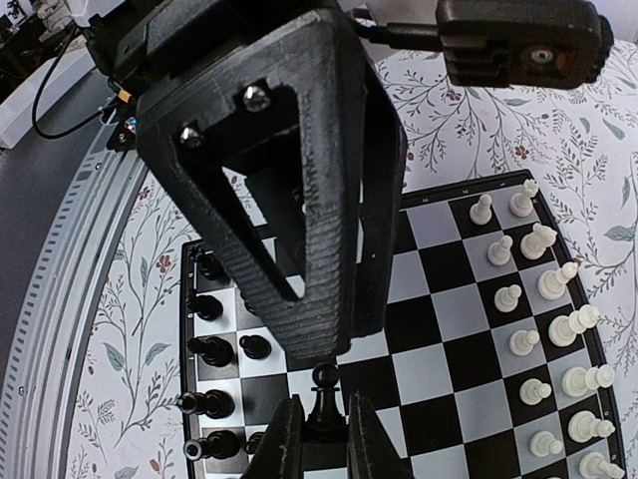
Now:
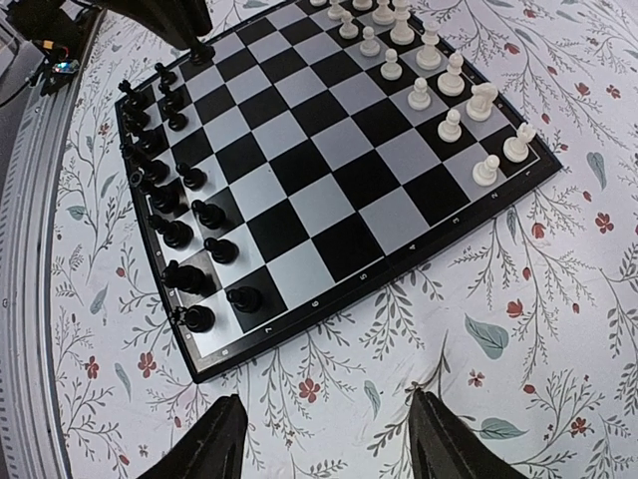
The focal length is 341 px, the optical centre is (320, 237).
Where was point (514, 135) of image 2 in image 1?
out of view
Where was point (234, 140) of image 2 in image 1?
hidden
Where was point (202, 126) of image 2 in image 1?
[286, 373]
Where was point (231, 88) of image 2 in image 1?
hidden
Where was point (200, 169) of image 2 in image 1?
hidden
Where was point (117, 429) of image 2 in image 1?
out of view
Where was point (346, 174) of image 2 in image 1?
out of view
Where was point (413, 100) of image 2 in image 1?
[536, 447]
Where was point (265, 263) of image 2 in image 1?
out of view
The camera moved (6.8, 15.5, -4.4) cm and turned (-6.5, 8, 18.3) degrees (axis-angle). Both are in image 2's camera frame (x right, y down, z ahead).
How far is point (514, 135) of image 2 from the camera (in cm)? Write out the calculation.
In image 1: out of view, so can't triangulate
Depth by eye ~ 20.0 cm
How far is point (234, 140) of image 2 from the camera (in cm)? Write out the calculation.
In image 1: hidden, so can't triangulate
Depth by eye ~ 23.7 cm
